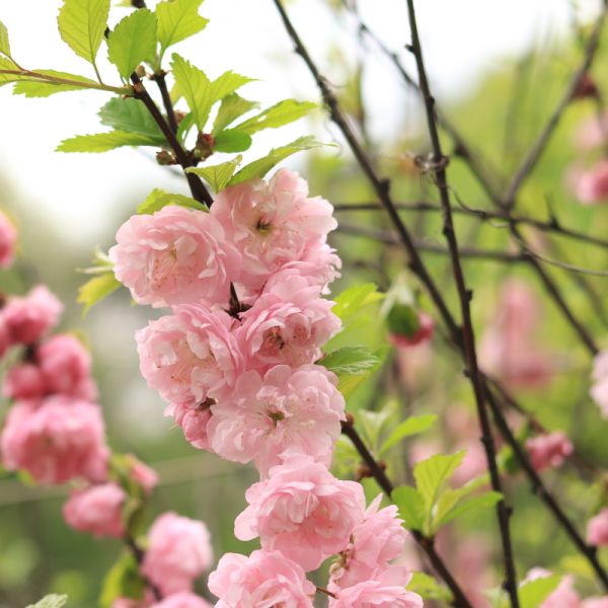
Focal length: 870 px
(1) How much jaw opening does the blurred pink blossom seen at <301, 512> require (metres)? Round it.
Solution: 0.03 m
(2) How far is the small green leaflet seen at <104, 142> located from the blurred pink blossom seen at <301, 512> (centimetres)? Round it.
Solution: 12 cm
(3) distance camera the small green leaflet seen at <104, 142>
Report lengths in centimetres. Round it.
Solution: 25 cm
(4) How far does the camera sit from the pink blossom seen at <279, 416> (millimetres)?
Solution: 220 mm
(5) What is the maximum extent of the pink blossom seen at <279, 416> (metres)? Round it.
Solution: 0.04 m
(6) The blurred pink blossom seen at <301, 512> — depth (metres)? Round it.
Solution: 0.21 m
